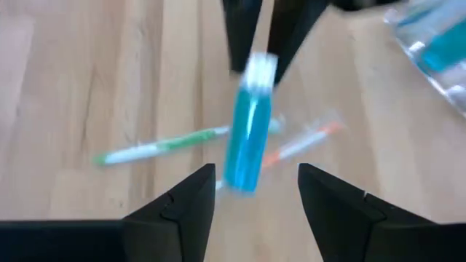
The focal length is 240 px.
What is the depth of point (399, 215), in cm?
6.1
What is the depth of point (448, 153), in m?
0.266
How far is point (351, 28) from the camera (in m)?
0.302
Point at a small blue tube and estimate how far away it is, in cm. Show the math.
Pixel: (253, 106)
Edge pixels: (233, 118), (268, 125)
Apparent span = sqrt((268 - 233)**2 + (125 - 118)**2) = 36 px
True span ~ 2.3 cm
Depth = focal length * true span / apparent span = 240 * 2.3 / 36 = 15.3 cm
